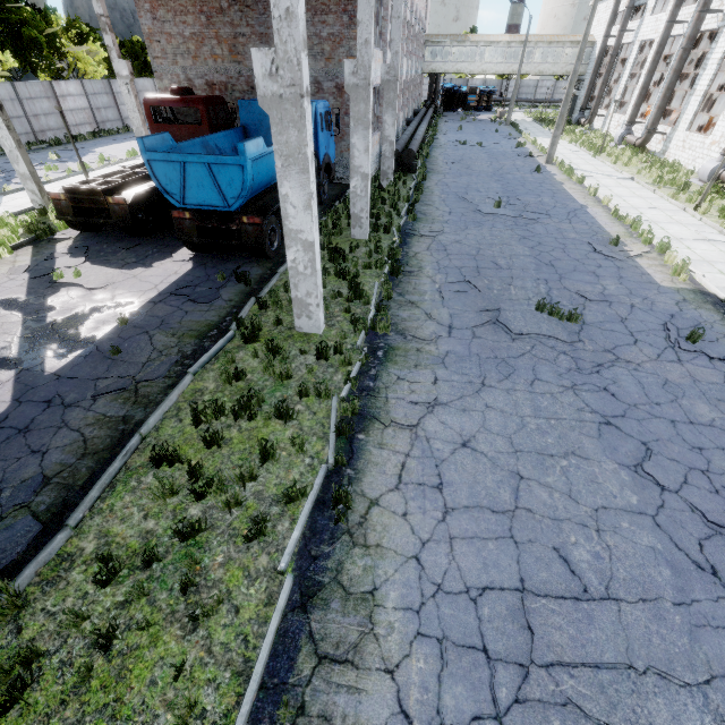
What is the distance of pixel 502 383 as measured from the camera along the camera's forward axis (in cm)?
696

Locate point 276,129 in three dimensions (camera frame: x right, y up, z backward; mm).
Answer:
(-1371, 3733, -5812)

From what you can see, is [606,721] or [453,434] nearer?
[606,721]

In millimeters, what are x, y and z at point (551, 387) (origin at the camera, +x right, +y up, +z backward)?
(3579, -484, -6879)

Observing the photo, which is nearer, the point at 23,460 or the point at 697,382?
the point at 23,460

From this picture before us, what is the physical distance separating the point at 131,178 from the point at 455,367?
12.7 m

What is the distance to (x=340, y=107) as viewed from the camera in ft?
55.9

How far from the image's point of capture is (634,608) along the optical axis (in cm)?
402

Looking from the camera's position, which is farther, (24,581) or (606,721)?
(24,581)

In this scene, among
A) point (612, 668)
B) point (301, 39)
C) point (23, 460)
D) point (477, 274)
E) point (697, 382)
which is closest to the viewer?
point (612, 668)

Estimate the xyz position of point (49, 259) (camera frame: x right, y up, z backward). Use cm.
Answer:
(-958, 314, -1109)

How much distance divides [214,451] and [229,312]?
4.26m

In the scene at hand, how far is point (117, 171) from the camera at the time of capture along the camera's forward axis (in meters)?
13.3

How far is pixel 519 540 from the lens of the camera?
4625 mm

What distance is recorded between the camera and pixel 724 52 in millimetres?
21391

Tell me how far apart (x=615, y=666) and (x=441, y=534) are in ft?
6.68

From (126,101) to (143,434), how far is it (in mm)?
20256

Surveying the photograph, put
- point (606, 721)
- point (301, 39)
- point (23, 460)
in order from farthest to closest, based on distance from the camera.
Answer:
point (23, 460) > point (301, 39) > point (606, 721)

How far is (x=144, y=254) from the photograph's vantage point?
37.8ft

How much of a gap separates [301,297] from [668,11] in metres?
40.2

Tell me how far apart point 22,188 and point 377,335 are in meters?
20.2

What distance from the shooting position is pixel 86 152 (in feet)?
81.6

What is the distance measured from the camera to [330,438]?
5.68m
